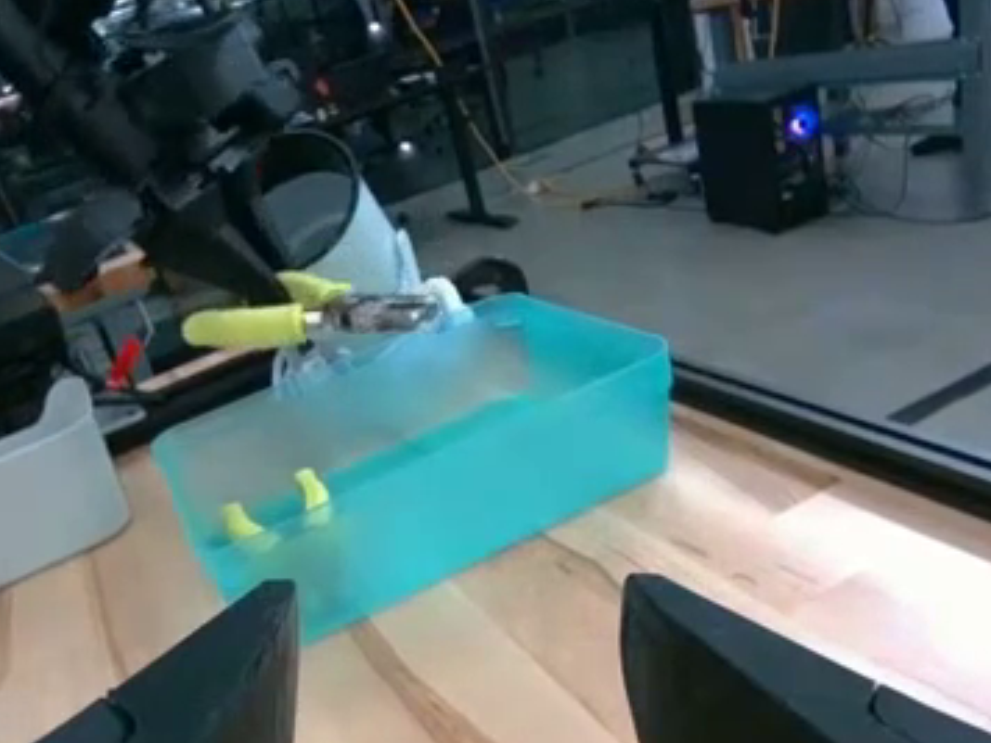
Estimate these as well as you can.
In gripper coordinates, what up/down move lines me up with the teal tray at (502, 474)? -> Down by 9.6 cm.
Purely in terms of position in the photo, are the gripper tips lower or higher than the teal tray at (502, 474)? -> Lower.
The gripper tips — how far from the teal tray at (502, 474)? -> Approx. 32.5 cm.
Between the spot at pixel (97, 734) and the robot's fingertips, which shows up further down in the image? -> The spot at pixel (97, 734).
